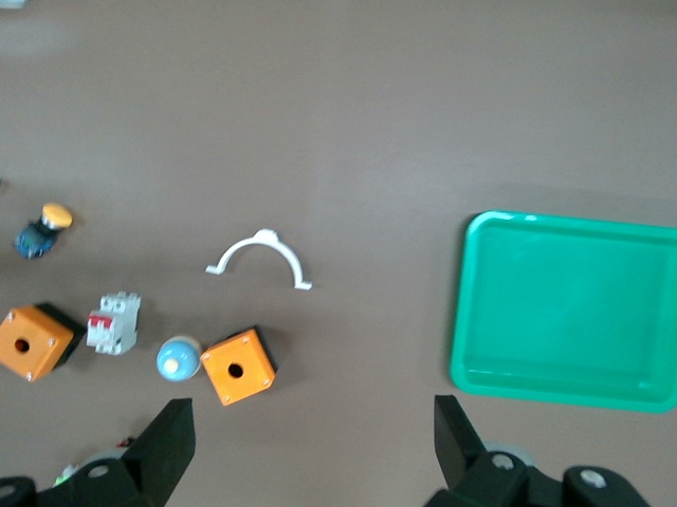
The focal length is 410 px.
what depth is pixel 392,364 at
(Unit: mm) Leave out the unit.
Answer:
607
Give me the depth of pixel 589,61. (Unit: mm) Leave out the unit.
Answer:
564
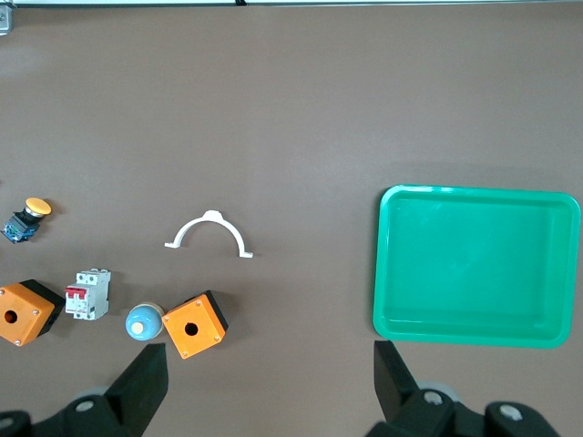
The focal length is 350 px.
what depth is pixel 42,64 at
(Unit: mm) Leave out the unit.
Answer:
610
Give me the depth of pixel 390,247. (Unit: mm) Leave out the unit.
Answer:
611
